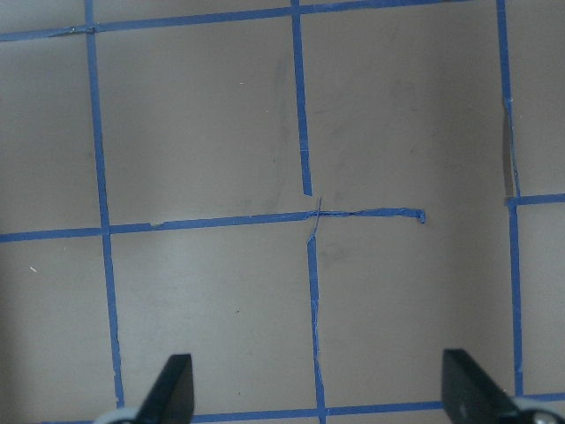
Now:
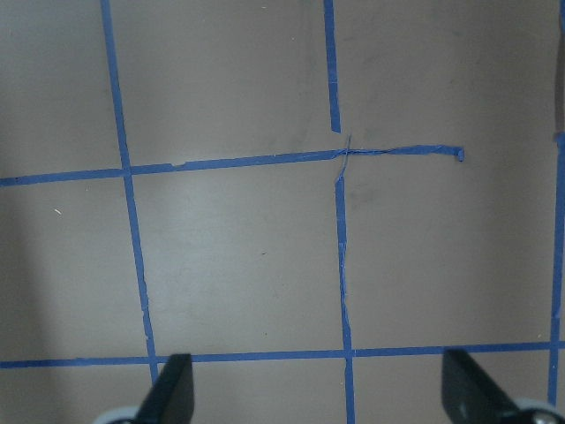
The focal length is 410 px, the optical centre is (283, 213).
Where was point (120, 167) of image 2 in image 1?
[99, 226]
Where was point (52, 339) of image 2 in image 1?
[18, 402]
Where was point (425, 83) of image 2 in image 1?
[387, 152]
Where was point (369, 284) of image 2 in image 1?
[341, 341]
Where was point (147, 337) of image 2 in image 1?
[118, 399]
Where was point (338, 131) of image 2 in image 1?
[309, 194]
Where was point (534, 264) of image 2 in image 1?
[495, 320]
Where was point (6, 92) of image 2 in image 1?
out of view
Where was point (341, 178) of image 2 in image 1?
[313, 238]
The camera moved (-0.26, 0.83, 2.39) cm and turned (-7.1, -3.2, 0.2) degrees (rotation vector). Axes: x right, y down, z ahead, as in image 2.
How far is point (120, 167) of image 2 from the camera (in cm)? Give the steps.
Match in image 1: (99, 226)
Lens distortion: small
With the camera's turn undone = (99, 226) rotated by (7.1, 3.2, -0.2) degrees = (125, 176)
Disparity in y = 176 - 167 = 9 px, too small to triangulate
Estimated depth: about 48.5 cm
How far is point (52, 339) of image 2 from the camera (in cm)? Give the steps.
Match in image 1: (18, 402)
Lens distortion: small
With the camera's turn undone = (18, 402) rotated by (7.1, 3.2, -0.2) degrees = (61, 339)
Disparity in x = 61 - 52 = 9 px, too small to triangulate
Estimated depth: about 54.3 cm
